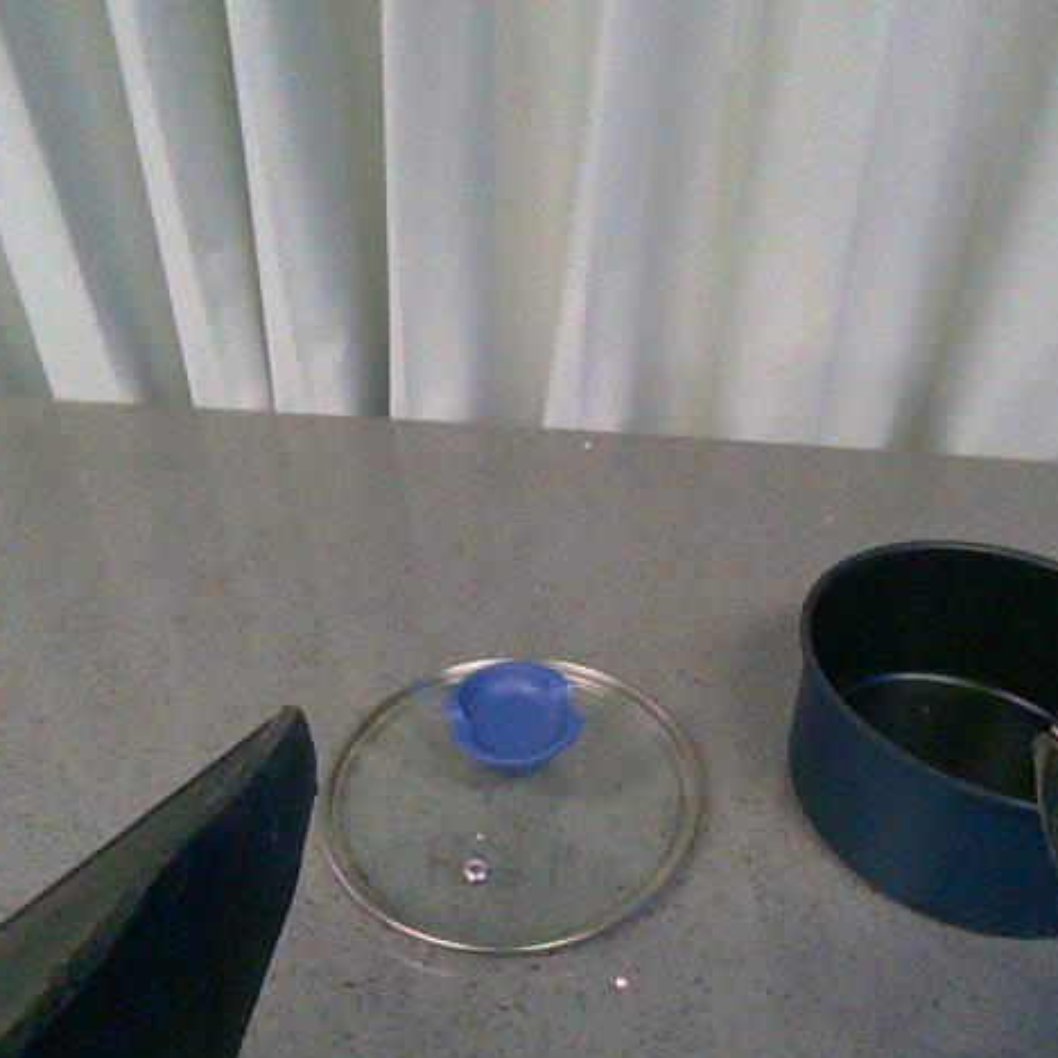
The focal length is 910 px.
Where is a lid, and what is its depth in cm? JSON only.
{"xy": [466, 853], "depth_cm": 37.8}
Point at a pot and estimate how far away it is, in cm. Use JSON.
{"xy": [943, 649], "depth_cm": 46.4}
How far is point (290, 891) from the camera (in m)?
0.095
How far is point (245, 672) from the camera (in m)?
0.479
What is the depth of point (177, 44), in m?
0.595
